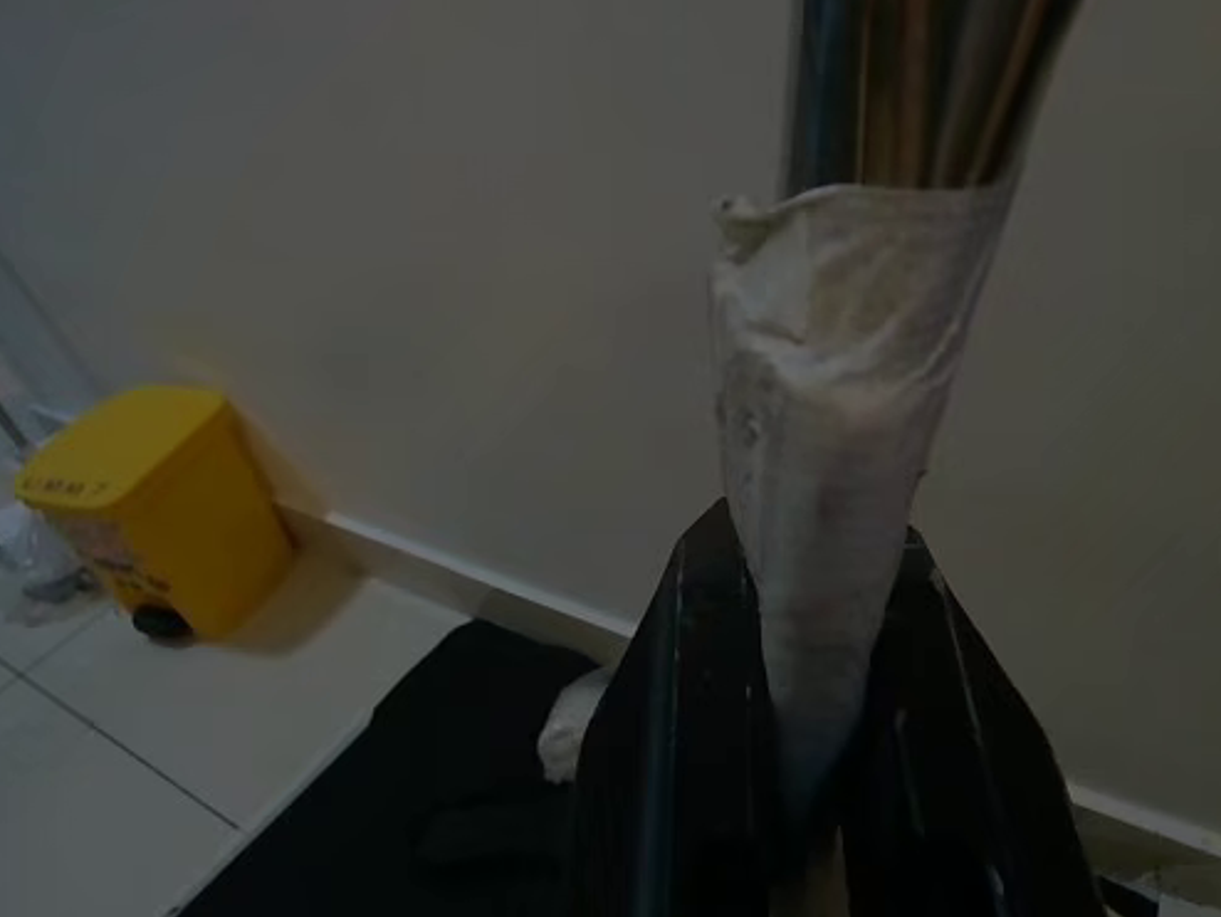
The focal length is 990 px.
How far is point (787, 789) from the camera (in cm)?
6.8
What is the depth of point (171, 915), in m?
0.836
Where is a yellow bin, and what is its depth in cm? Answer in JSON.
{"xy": [152, 490], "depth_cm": 99.7}
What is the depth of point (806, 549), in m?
0.062
